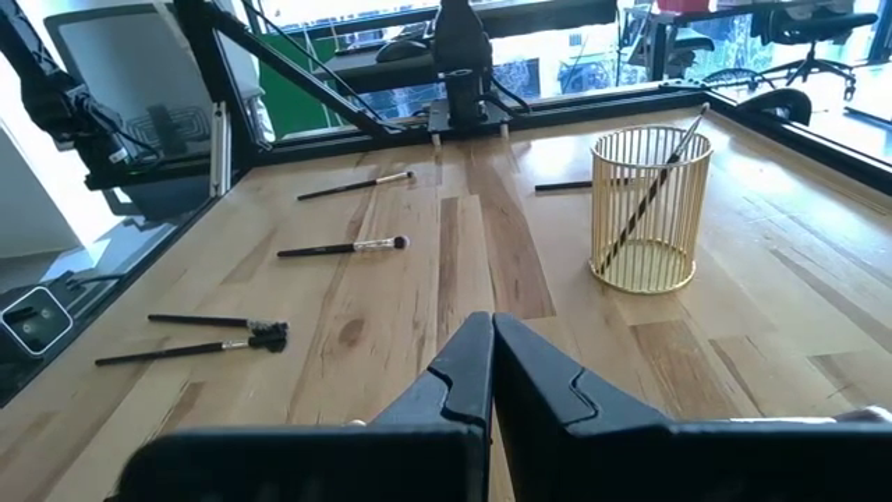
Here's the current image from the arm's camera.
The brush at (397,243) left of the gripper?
yes

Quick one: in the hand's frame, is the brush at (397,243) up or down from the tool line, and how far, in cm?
down by 9 centimeters

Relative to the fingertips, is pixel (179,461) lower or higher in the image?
lower

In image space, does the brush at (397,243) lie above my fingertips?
yes

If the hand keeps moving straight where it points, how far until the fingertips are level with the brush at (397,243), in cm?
32 centimeters

